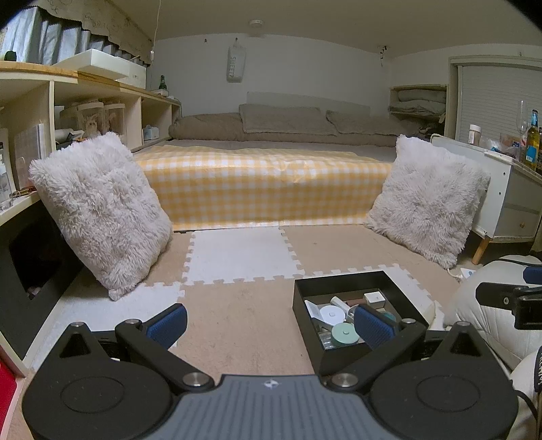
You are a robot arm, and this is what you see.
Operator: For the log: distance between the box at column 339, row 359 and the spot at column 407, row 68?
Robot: Approximately 247 centimetres.
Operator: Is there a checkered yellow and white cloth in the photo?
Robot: Yes
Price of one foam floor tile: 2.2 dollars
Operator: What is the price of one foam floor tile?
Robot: 2.2 dollars
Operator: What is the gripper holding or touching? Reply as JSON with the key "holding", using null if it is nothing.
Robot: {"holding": null}
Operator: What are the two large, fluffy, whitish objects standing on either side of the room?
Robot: Pillows
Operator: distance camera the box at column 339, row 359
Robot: Approximately 33 centimetres.
